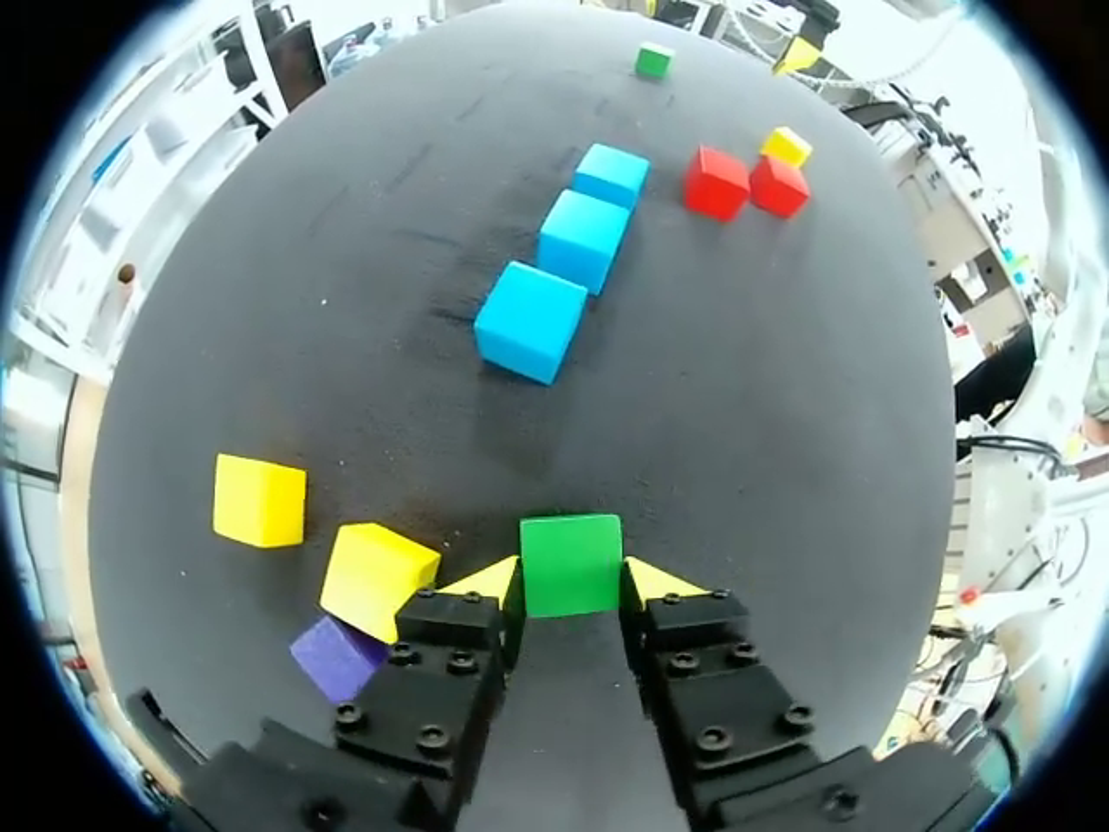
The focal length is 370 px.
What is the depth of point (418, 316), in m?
0.145
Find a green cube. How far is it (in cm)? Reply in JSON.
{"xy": [572, 555], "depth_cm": 10.5}
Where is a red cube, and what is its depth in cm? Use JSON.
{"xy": [718, 186], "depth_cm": 15.7}
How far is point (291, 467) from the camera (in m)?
0.124
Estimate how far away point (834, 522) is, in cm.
15.1
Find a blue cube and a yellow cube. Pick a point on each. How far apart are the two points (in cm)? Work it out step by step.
Blue cube: pixel (525, 325), depth ≈ 11.7 cm
Yellow cube: pixel (260, 494), depth ≈ 9.4 cm
Offset across the image ≈ 11.3 cm
Depth offset = 11.7 − 9.4 = 2.3 cm
Distance = √(offset across the image² + depth offset²) = √(11.3² + 2.3²) = 11.5 cm
